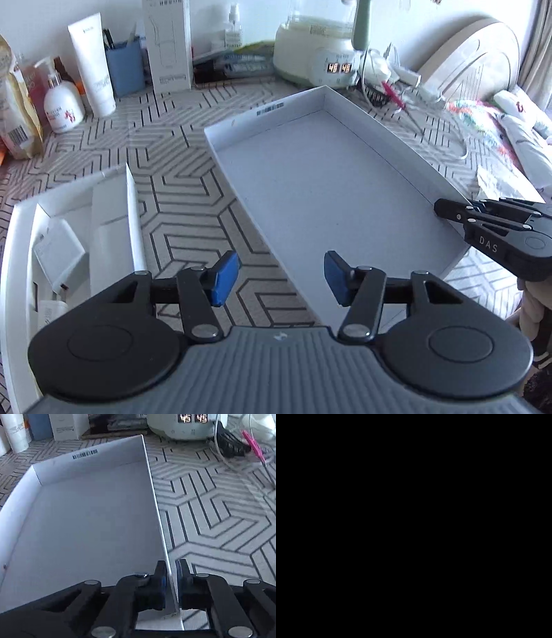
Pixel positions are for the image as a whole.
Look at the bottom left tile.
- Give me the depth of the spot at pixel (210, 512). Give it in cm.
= 25.8
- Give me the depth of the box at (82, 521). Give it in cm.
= 24.7
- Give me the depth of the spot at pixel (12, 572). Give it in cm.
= 20.9
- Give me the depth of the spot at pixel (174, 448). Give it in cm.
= 40.2
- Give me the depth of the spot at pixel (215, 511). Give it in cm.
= 25.8
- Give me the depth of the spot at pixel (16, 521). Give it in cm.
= 24.9
